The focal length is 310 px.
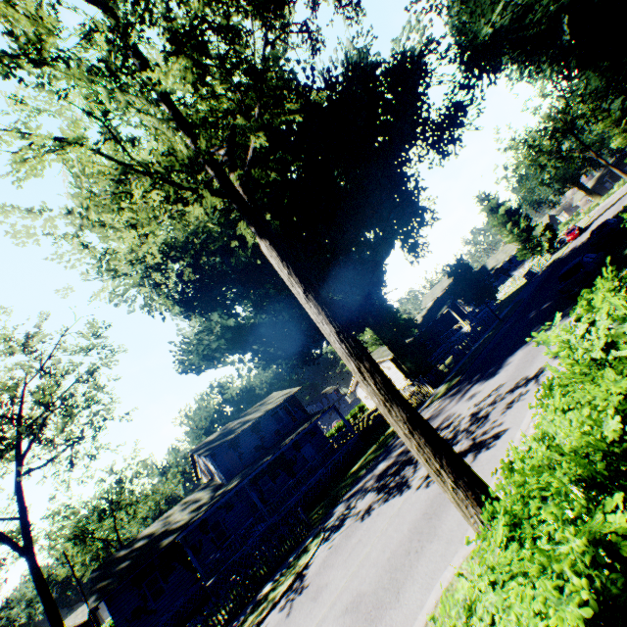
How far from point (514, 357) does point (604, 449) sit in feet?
52.1

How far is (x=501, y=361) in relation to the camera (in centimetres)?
1822

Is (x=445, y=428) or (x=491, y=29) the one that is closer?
(x=445, y=428)

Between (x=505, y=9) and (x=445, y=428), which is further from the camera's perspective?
(x=505, y=9)

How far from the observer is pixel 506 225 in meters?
51.8

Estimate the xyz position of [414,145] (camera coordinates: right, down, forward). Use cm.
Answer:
(914, -1514, 2825)

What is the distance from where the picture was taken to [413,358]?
92.3 ft

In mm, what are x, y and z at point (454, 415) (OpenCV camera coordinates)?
(7161, 5215, 15969)

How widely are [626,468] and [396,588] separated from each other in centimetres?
683

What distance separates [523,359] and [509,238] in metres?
47.2

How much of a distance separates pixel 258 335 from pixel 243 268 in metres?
5.54

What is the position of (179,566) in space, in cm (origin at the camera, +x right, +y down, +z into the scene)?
(-982, 1859, 2302)

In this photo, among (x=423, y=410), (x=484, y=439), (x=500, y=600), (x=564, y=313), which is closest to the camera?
(x=500, y=600)

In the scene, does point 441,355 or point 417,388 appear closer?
point 417,388

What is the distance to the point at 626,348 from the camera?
12.5 feet

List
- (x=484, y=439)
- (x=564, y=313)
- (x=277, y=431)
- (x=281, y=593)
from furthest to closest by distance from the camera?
(x=277, y=431), (x=564, y=313), (x=281, y=593), (x=484, y=439)

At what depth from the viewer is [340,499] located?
59.1 feet

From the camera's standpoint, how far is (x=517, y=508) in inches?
130

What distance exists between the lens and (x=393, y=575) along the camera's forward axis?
8055 mm

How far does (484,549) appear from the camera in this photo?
10.8ft

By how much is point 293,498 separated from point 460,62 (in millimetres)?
34849

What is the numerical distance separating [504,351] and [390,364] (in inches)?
828

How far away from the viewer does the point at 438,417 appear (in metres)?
17.8
